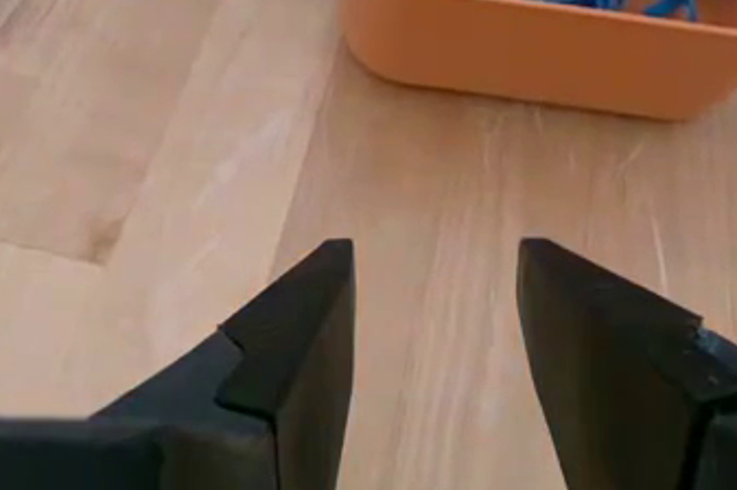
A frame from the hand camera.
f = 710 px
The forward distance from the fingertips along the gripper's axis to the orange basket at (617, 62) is 0.11 metres.
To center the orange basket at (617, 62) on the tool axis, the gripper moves 0.06 metres to the right and 0.01 metres up.
